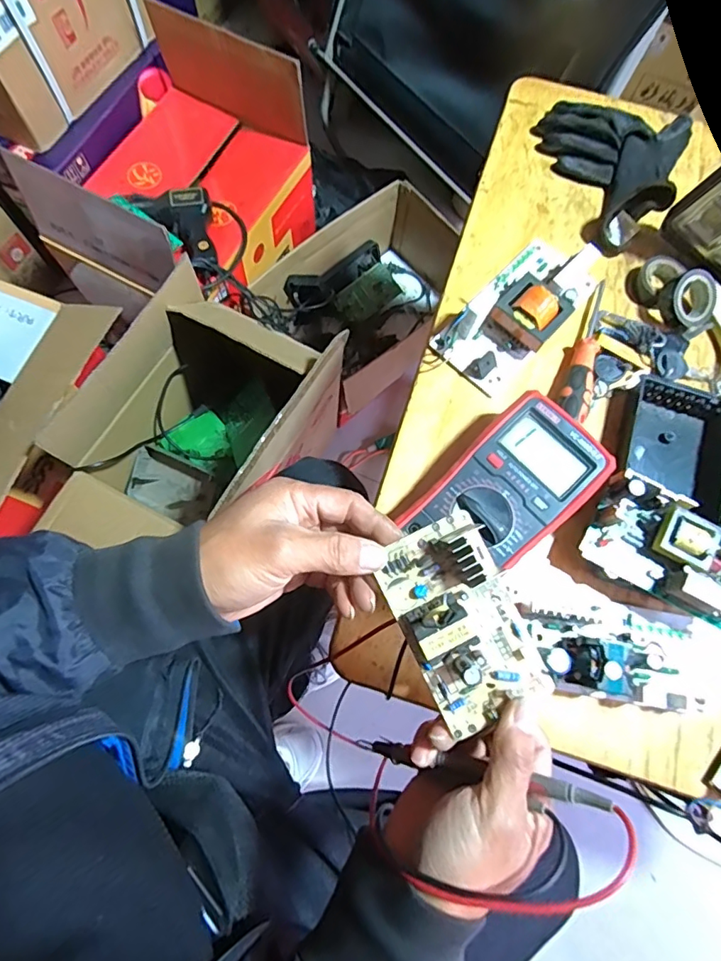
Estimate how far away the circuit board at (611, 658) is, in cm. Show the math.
Edges: (527, 629), (696, 663)
True span ≈ 12.8 cm
Apparent span = √((696 − 527)² + (663 − 629)²) = 172 px
Focal length ≈ 510 px
Depth = focal length × true span ÷ apparent span = 510 × 12.8 ÷ 172 = 38.0 cm
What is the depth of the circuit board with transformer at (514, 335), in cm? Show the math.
Edges: (459, 374), (590, 244)
True span ≈ 16.6 cm
Apparent span = √((590 − 459)² + (374 − 244)²) = 185 px
Depth = focal length × true span ÷ apparent span = 510 × 16.6 ÷ 185 = 45.8 cm
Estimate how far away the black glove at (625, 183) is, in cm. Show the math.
Edges: (530, 133), (691, 133)
True span ≈ 16.3 cm
Apparent span = 691 − 530 = 161 px
Depth = focal length × true span ÷ apparent span = 510 × 16.3 ÷ 161 = 51.6 cm
